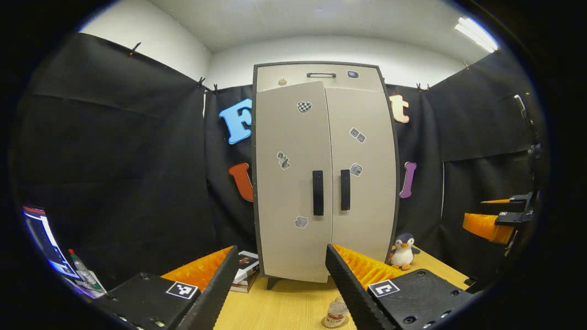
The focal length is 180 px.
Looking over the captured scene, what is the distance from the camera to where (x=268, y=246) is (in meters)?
0.560

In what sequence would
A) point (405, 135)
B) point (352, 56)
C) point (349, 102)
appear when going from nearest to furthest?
point (349, 102), point (405, 135), point (352, 56)

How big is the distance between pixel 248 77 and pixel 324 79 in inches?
48.38

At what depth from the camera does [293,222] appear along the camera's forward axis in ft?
1.733

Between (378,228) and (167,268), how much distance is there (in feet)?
3.614

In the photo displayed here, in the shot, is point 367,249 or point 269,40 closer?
point 367,249

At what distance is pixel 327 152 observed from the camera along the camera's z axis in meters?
0.484

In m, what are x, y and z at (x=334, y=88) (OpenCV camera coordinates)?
(0.126, -0.265, 0.492)

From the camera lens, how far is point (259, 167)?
56.7 centimetres

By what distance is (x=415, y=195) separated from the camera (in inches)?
42.19

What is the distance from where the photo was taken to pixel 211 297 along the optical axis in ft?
0.219

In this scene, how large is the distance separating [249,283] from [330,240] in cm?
49.0

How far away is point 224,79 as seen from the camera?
1.524 metres

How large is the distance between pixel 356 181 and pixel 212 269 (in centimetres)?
48.1

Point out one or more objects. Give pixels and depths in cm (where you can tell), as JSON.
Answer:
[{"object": "table", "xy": [283, 313]}, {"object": "cabinet", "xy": [323, 72], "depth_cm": 58.6}, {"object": "coaster", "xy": [323, 323]}, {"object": "toy penguin", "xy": [403, 251], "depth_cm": 63.2}]

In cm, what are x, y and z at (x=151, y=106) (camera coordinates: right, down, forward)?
(-73.9, -35.9, 67.1)

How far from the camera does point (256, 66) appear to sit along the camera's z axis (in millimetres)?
603

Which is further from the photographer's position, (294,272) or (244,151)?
(244,151)
